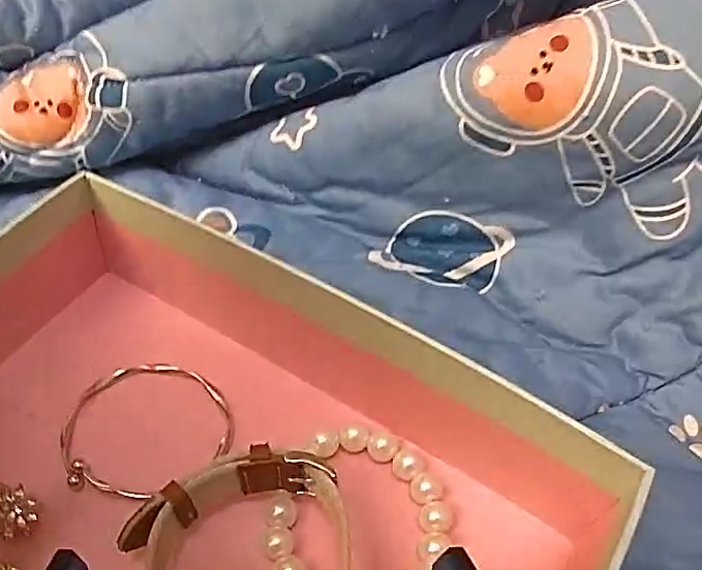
Could you estimate how far the pink-lined box at column 611, row 532 is from the camera? (in cm)
Answer:
~14.4 cm
Please verify whether the lens is less than 8 cm from the small gold charm at column 11, row 511. Reply YES or NO.
Answer:
NO
Say which is nearer to the lens: the blue astronaut-print quilt at column 673, row 139 or pixel column 277, row 16.
Answer:
the blue astronaut-print quilt at column 673, row 139
